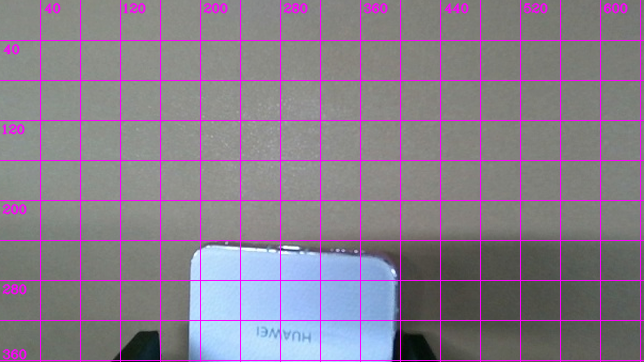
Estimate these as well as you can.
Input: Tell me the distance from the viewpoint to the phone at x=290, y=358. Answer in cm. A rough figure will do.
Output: Roughly 14 centimeters
